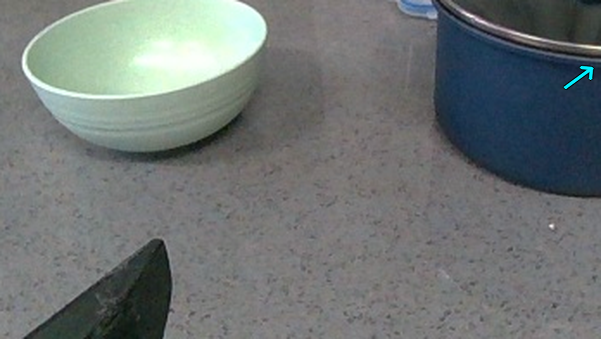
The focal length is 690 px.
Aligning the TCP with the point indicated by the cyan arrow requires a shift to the right.
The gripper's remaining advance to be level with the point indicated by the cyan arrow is 197 mm.
